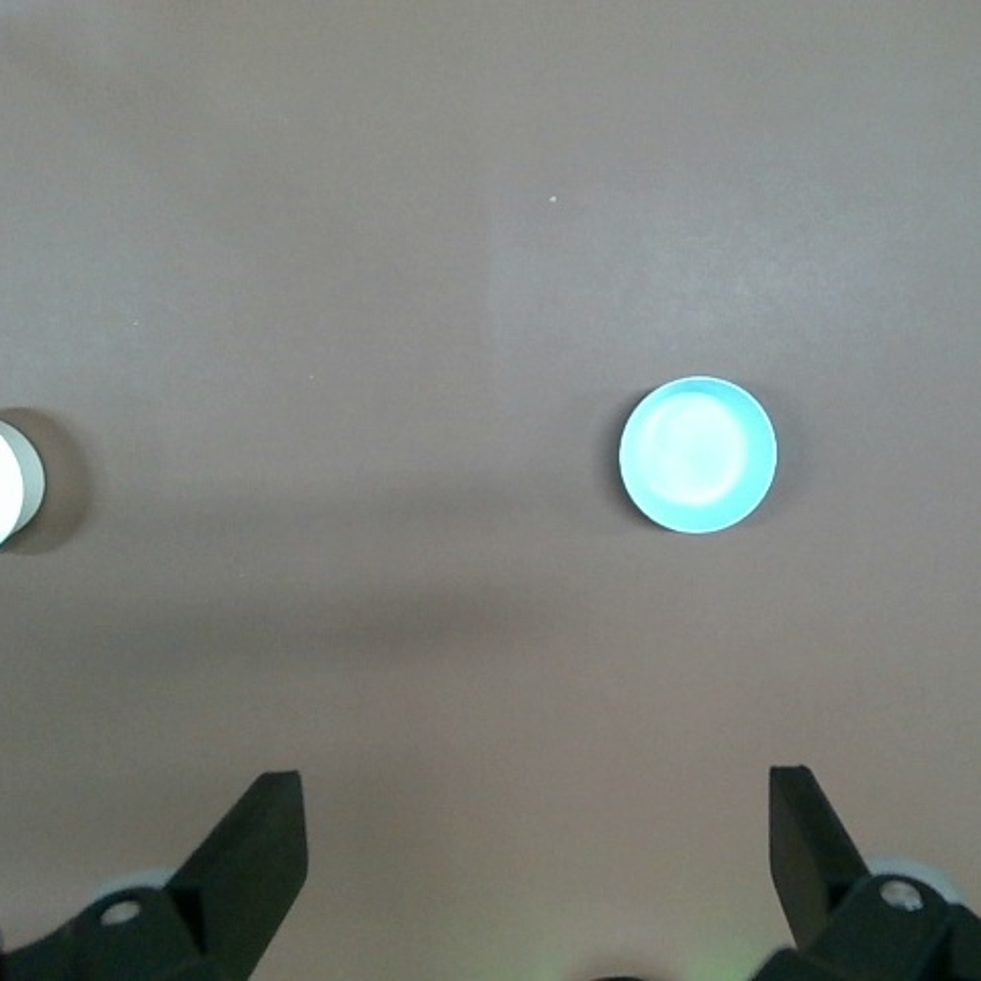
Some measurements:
- Does the blue bowl at <699, 452> need to be pushed right or left to be horizontally centred in the photo?
a) left
b) right
- a)
- Does the blue bowl at <699, 452> exceed the width that fits between gripper fingers opened to 2 in?
a) No
b) Yes
- b)
